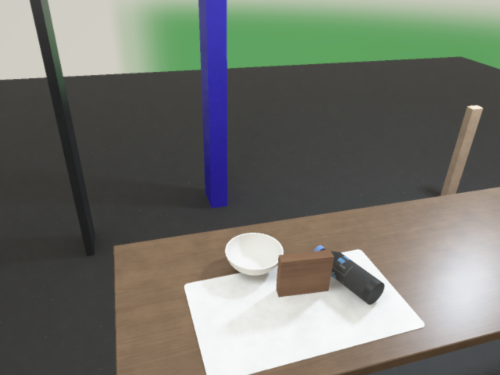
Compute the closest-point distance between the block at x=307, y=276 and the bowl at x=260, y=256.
Approx. 3 cm

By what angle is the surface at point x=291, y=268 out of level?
Approx. 90 degrees

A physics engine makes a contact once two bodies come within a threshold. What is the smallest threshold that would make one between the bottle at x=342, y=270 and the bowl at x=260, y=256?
Approx. 8 cm

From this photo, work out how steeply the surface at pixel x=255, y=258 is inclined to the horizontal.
Approx. 1 degree

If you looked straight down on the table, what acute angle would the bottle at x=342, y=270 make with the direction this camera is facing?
Approx. 37 degrees

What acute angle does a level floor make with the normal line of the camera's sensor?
Approx. 30 degrees

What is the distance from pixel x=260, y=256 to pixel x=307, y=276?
Approx. 17 cm

